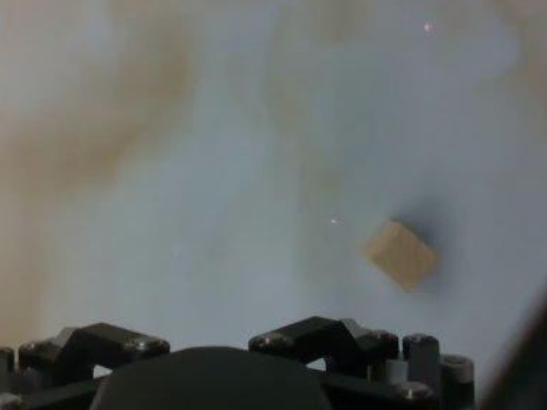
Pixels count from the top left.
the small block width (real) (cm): 3.8
